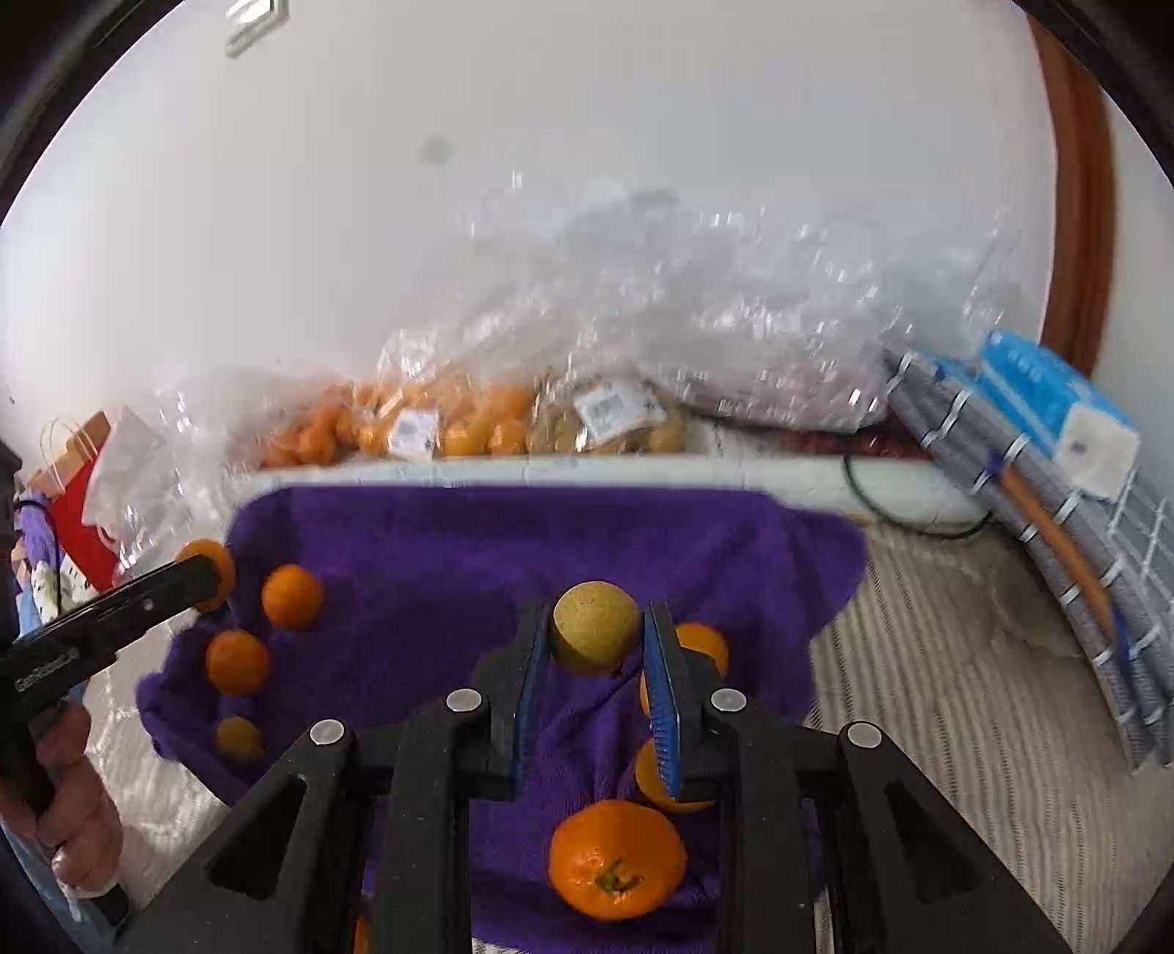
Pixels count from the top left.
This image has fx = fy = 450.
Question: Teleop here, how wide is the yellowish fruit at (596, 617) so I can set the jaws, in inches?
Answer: Around 0.9 inches, I'd say.

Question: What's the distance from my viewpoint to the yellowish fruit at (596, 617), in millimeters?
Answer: Maybe 110 millimeters.

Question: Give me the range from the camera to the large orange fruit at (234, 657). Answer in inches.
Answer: Looks like 7.0 inches.

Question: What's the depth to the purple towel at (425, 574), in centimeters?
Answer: About 24.6 centimeters.

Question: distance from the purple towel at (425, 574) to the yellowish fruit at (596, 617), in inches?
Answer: It comes to 6.6 inches.

